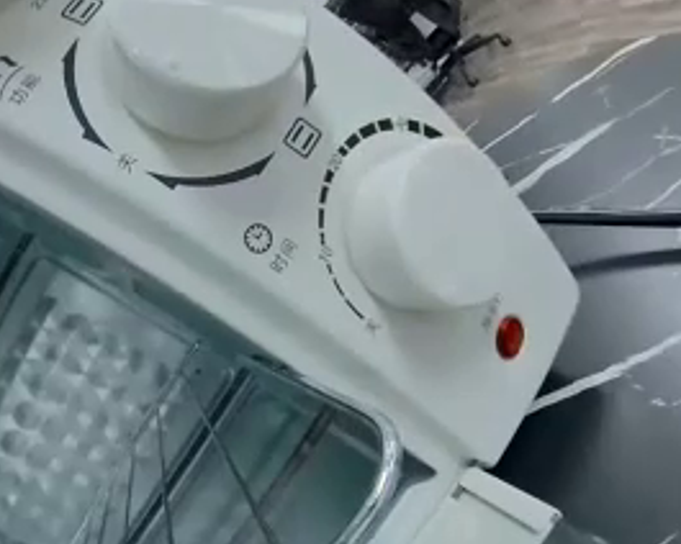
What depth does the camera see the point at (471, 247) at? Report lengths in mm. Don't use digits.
eighty-seven millimetres

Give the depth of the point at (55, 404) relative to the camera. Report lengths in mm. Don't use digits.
two hundred thirty-eight millimetres

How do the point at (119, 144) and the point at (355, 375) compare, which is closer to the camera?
the point at (119, 144)

